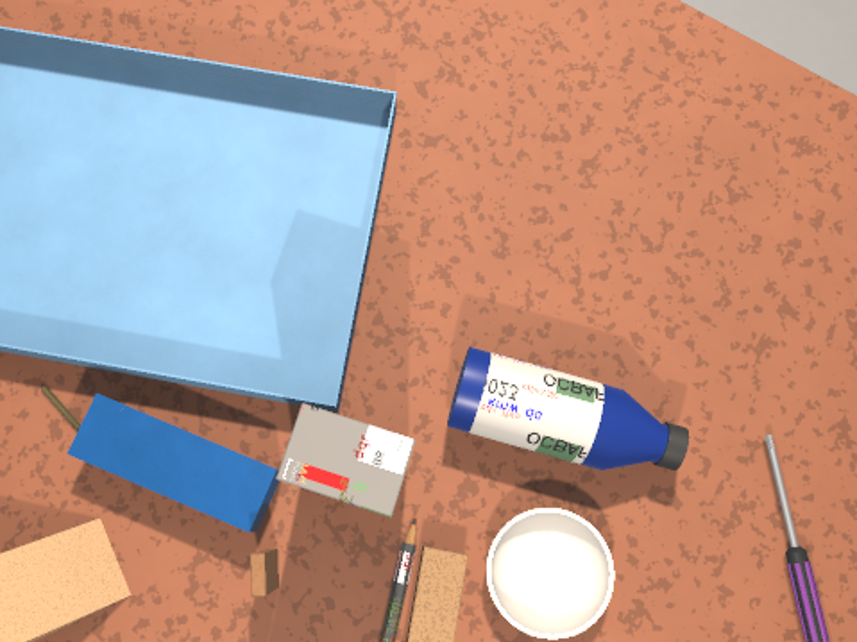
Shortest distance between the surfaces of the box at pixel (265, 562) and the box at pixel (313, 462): 1.7 inches
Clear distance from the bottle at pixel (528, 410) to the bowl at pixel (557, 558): 1.3 inches
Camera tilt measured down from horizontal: 76 degrees
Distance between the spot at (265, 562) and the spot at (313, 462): 3.8 inches
